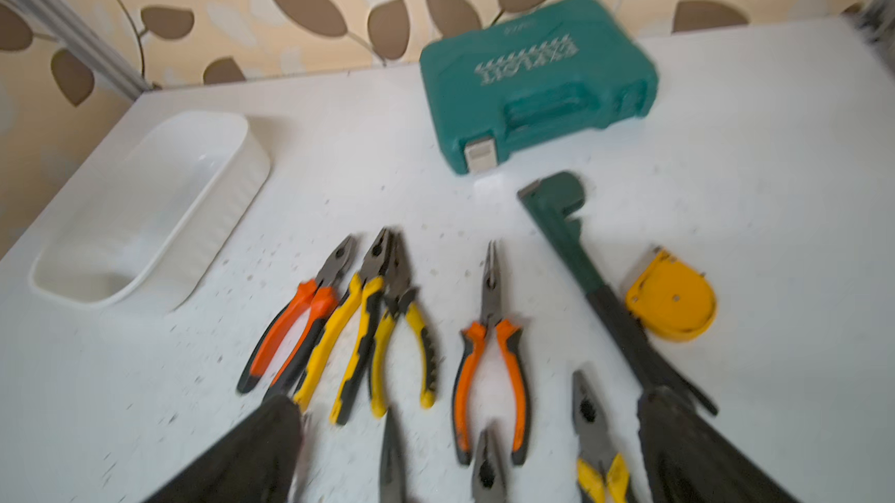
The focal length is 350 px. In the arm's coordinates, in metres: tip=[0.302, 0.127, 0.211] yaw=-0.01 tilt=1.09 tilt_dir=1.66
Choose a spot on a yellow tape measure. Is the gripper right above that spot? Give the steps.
Yellow tape measure: at (669, 301)
Where the gripper would land: (516, 458)
Offset right in the picture ≈ 0.128 m
Offset up in the picture ≈ 0.097 m
Picture right, in the arm's axes = (cos(yaw), sin(yaw)) = (cos(-0.01), sin(-0.01)) = (1.000, -0.010)
Picture up, in the arm's axes = (-sin(yaw), cos(yaw)) = (0.010, 1.000)
Move = offset right × picture right + offset up × picture up = 0.128 × (1.000, -0.010) + 0.097 × (0.010, 1.000) = (0.129, 0.096) m
Target = tip + move = (0.302, 0.127) + (0.129, 0.096) = (0.431, 0.223) m
Length of the move = √(0.129² + 0.096²) = 0.161 m
Lined up (within 0.02 m)? 0.161 ≥ 0.02, so no
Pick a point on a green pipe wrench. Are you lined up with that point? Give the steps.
Green pipe wrench: at (561, 219)
Where the gripper would land: (516, 458)
Offset right in the picture ≈ 0.057 m
Offset up in the picture ≈ 0.178 m
Picture right, in the arm's axes = (cos(yaw), sin(yaw)) = (cos(-0.01), sin(-0.01)) = (1.000, -0.010)
Picture up, in the arm's axes = (-sin(yaw), cos(yaw)) = (0.010, 1.000)
Move = offset right × picture right + offset up × picture up = 0.057 × (1.000, -0.010) + 0.178 × (0.010, 1.000) = (0.059, 0.177) m
Target = tip + move = (0.302, 0.127) + (0.059, 0.177) = (0.361, 0.304) m
Length of the move = √(0.059² + 0.177²) = 0.187 m
Lined up (within 0.02 m)? 0.187 ≥ 0.02, so no
